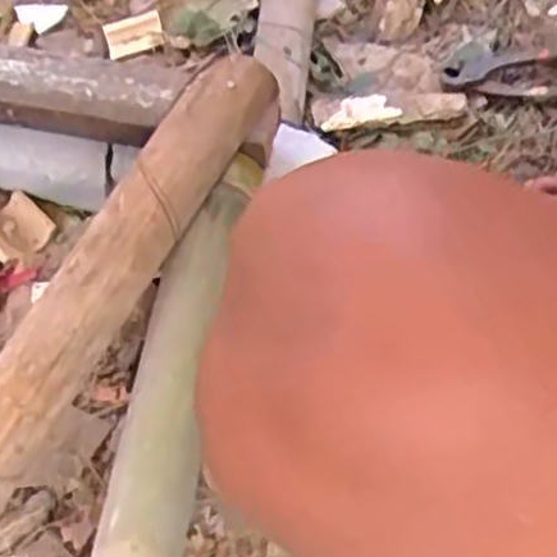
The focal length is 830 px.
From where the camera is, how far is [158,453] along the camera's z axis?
55.6 cm

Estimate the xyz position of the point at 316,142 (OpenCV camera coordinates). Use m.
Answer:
(0.034, -0.120, 0.727)

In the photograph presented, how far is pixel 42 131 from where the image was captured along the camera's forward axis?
705mm

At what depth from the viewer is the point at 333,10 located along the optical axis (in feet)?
2.763

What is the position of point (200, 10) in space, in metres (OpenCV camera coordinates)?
(-0.078, -0.270, 0.833)

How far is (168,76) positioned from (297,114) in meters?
0.137

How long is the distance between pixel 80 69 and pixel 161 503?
350 mm

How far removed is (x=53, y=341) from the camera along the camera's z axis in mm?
560

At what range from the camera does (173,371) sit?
58.0 centimetres

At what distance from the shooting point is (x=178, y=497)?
0.549 metres

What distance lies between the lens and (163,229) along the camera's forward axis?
23.49 inches

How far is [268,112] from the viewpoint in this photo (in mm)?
639

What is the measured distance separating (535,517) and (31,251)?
2.013ft

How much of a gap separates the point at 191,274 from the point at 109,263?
0.205 feet

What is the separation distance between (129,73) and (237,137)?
11.7 cm

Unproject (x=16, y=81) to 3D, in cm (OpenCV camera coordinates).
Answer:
(-21.3, -16.0, 67.7)

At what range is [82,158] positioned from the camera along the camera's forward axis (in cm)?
70.1
